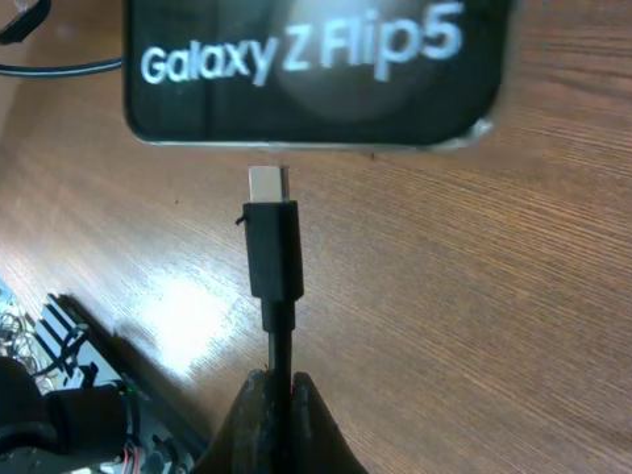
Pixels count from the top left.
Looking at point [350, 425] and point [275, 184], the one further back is point [350, 425].
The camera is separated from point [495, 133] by 271 mm.
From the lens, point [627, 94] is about 240 mm away.
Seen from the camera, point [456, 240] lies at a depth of 271 mm.
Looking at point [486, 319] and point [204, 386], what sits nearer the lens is point [486, 319].
